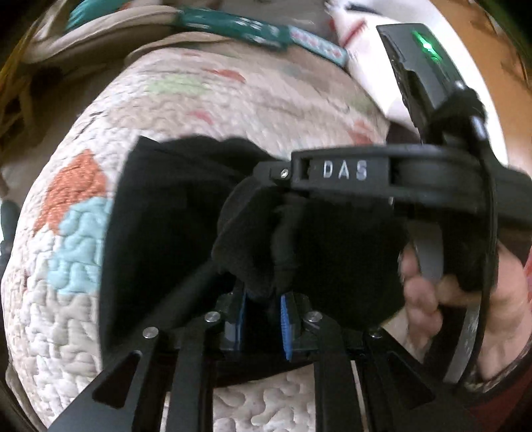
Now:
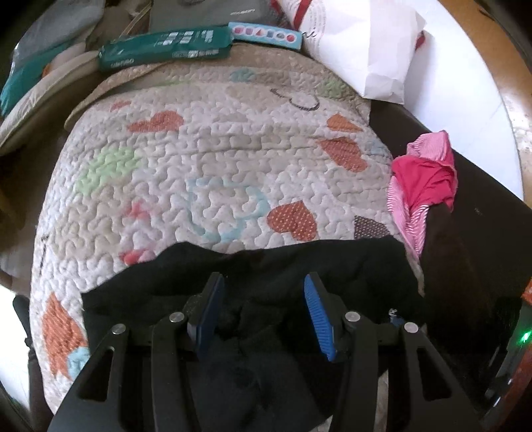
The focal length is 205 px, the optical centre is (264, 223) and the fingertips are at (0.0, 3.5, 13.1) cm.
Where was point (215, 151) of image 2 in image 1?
[270, 106]
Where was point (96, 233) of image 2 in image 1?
[161, 116]
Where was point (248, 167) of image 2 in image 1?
[293, 125]
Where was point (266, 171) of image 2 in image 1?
[305, 133]
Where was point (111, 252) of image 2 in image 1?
[173, 130]
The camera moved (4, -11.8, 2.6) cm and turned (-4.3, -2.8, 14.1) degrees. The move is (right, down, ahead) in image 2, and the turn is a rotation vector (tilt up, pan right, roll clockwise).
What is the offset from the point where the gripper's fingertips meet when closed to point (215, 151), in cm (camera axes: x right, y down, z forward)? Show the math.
In image 1: (270, 106)
Lens distortion: too large to triangulate
Depth ≈ 26.7 cm
Right of the camera ≈ -6.8 cm
Down from the camera ≈ -10.1 cm
Offset = (right, down, depth) - fingertips = (-6.8, -10.1, 26.7) - (0.0, 3.5, 13.1) = (-6.8, -13.6, 13.6) cm
Would closing now pinch that exact spot? no
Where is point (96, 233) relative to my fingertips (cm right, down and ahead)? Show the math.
In image 1: (161, 116)
Lens distortion: too large to triangulate
Depth ≈ 16.6 cm
Right of the camera ≈ -18.2 cm
Down from the camera ≈ 1.1 cm
Offset = (right, down, depth) - fingertips = (-18.2, 1.1, 16.6) - (0.0, 3.5, 13.1) = (-18.2, -2.4, 3.5) cm
Would closing now pinch that exact spot? no
